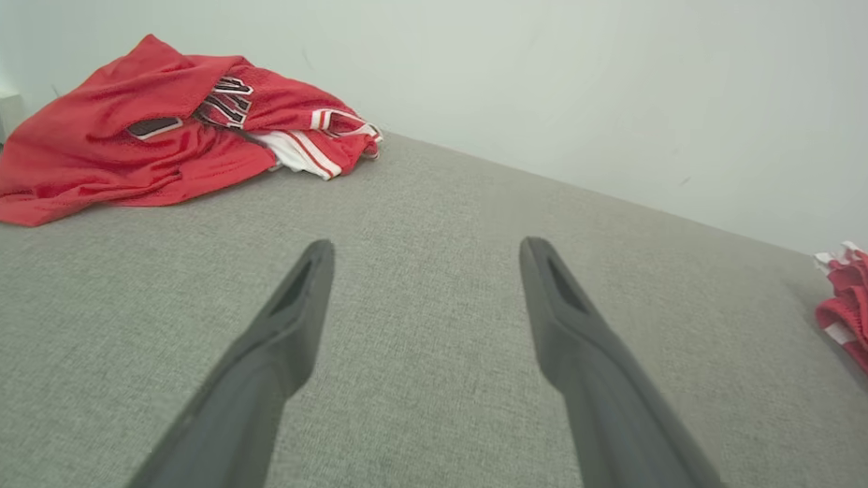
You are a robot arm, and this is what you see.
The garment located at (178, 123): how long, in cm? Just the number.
24.3

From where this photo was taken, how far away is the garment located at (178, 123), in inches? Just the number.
13.4

